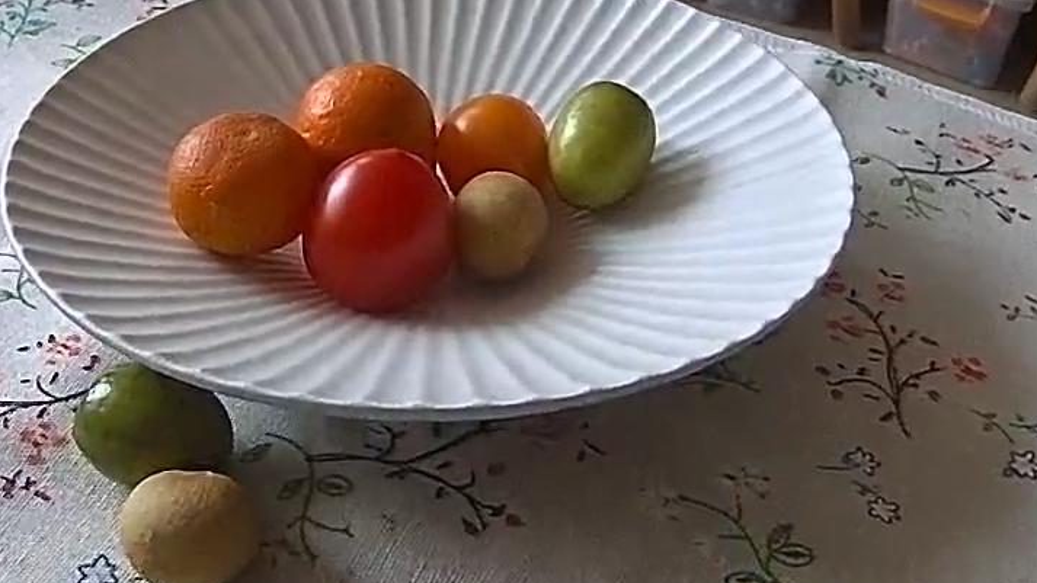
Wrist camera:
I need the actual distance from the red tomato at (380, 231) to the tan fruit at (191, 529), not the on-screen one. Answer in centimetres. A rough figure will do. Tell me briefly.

8 cm

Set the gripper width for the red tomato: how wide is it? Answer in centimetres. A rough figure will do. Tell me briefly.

About 3 cm.

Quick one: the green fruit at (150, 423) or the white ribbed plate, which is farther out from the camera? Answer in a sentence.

The white ribbed plate is deeper.

